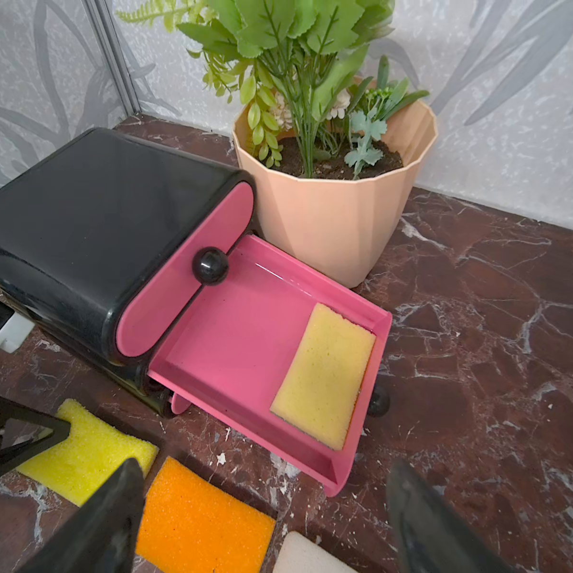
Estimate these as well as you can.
How far forward is the round black knob at pixel <210, 261>, measured from the fingertips along where the gripper points, in millimetres? Reply in plain English.
Along the gripper's pointing direction, the round black knob at pixel <210, 261> lies ahead of the fingertips by 176 mm.

Tell me if the orange sponge is further right than the fingers. Write 1 for yes and 0 for no.
0

how much left or right till im lined up with the round black knob at pixel <210, 261>
(in millimetres) Reply in plain English.
The lateral offset of the round black knob at pixel <210, 261> from the gripper fingertips is 43 mm to the left.

As seen by the hand camera, should the hand move up or down to line up on the orange sponge? Reply in plain English.
For pointing at the orange sponge, the required shift in the wrist image is down.

The orange sponge: still ahead of the fingertips after they advance 49 mm in the direction they face? Write 1 for yes and 0 for no.
1

